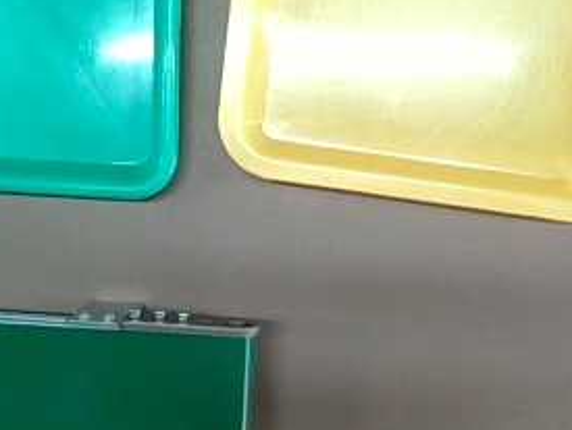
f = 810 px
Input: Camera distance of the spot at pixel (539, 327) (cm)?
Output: 54.1 cm
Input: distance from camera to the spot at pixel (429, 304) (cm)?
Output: 54.5 cm
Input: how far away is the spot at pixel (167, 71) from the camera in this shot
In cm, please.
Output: 52.8 cm
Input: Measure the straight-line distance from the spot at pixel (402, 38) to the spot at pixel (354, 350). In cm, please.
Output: 21.1 cm
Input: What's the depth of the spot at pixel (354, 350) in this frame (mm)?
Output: 551 mm
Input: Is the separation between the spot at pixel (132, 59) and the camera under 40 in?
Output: Yes
